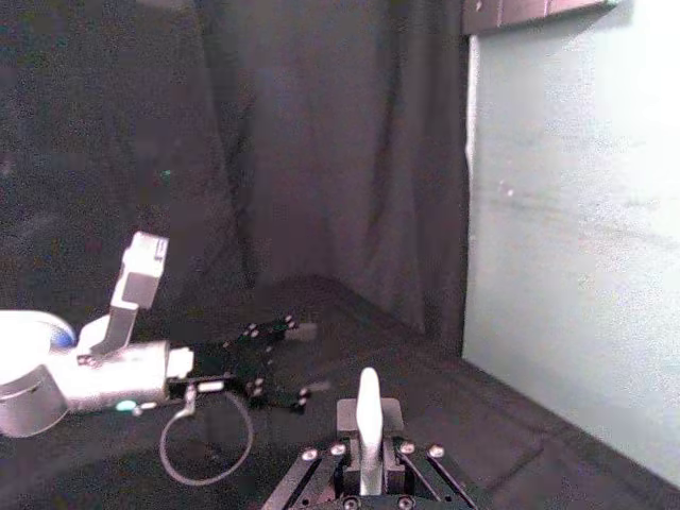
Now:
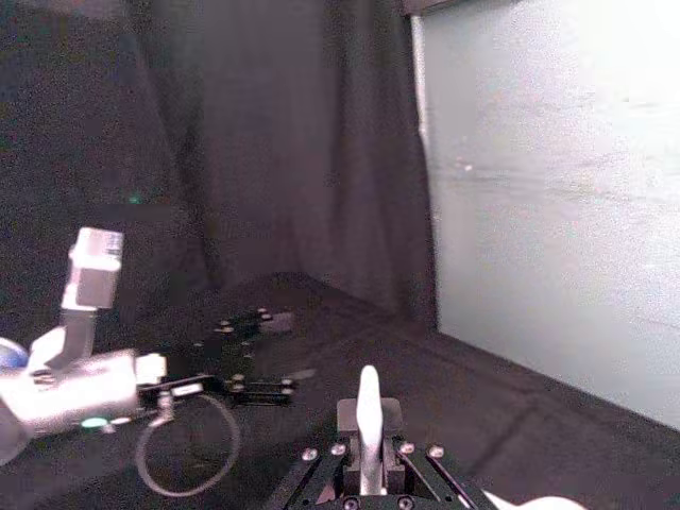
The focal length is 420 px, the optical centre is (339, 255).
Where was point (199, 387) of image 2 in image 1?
[222, 386]
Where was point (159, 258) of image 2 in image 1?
[199, 249]
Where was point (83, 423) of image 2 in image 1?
[115, 405]
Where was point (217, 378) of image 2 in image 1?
[240, 380]
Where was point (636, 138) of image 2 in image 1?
out of view
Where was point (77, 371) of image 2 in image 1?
[115, 357]
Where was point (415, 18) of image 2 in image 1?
[474, 38]
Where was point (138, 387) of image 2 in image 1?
[167, 379]
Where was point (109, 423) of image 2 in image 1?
[139, 407]
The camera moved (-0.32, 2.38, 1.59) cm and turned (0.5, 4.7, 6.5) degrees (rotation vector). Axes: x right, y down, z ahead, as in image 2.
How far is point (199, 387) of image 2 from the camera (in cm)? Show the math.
Match in image 1: (222, 386)
Lens distortion: small
Corrected for the turn = (222, 386) rotated by (-0.5, -4.7, -6.5) degrees = (200, 408)
Disparity in y = 408 − 387 = 21 px
Pixels from centre = 408 − 255 = 153 px
Depth = (focal length × move down − pixels from centre × move ahead) ÷ disparity = (420 × 2.38 − 153 × 1.59) ÷ 21 = (999.6 − 243.27) ÷ 21 = 756.33 ÷ 21 = 36.0 cm
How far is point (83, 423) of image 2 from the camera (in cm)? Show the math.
Match in image 1: (115, 405)
Lens distortion: small
Corrected for the turn = (115, 405) rotated by (-0.5, -4.7, -6.5) degrees = (88, 444)
Disparity in y = 444 − 423 = 21 px
Pixels from centre = 444 − 255 = 189 px
Depth = (focal length × move down − pixels from centre × move ahead) ÷ disparity = (420 × 2.38 − 189 × 1.59) ÷ 21 = (999.6 − 300.51) ÷ 21 = 699.09 ÷ 21 = 33.3 cm
